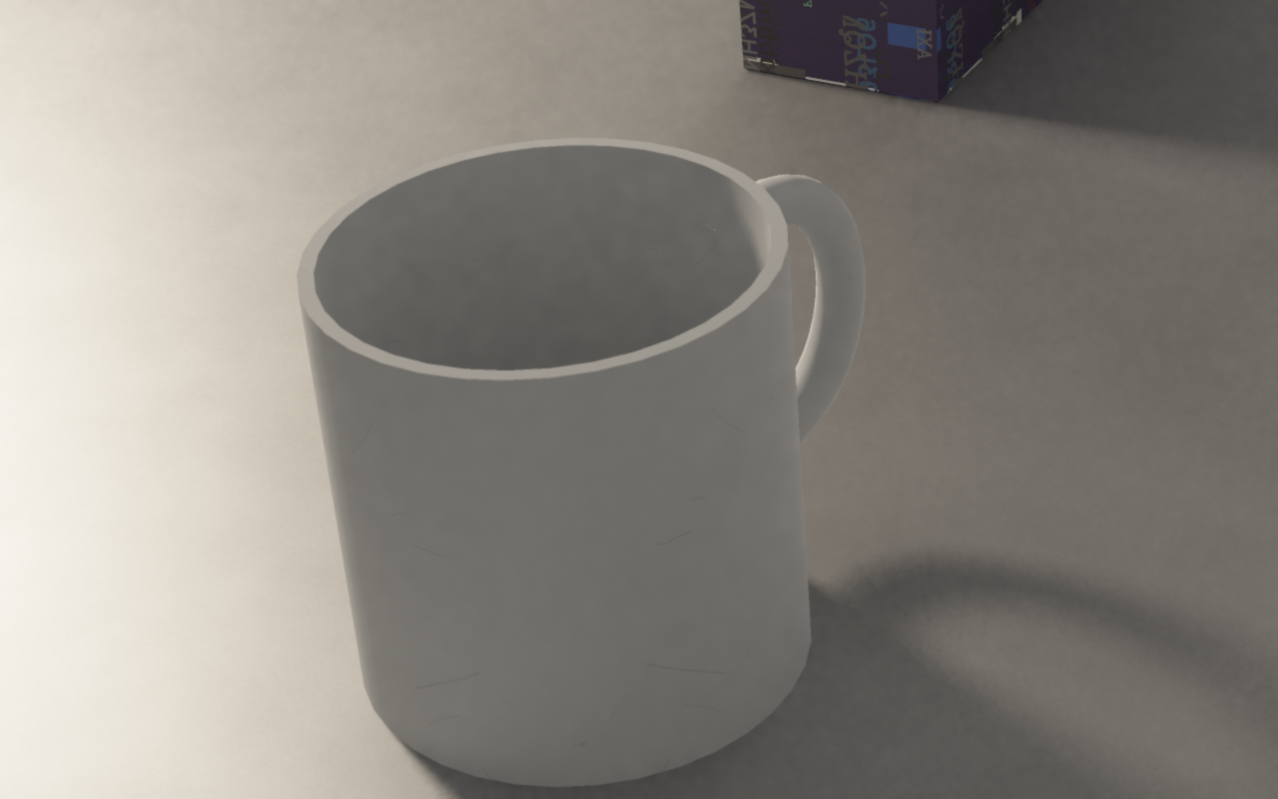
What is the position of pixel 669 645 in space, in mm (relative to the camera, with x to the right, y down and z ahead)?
(5, 43, 486)

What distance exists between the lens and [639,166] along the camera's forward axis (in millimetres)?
522

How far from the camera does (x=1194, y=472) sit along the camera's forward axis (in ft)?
1.86

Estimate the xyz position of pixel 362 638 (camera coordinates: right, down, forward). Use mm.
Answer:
(-51, 44, 512)

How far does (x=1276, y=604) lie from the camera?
0.53 metres

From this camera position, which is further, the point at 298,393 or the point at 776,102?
the point at 776,102

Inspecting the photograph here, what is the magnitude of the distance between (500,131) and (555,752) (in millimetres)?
270

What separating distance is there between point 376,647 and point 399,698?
0.01m

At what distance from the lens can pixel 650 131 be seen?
0.72 m

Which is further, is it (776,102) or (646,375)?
(776,102)

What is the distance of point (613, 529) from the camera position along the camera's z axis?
18.48 inches

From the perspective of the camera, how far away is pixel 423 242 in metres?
0.53

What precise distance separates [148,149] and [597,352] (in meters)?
0.23

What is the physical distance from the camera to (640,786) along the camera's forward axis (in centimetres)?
49.6

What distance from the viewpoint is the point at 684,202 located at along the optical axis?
0.52 m

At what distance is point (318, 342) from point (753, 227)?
0.08 m

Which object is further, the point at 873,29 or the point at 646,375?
the point at 873,29

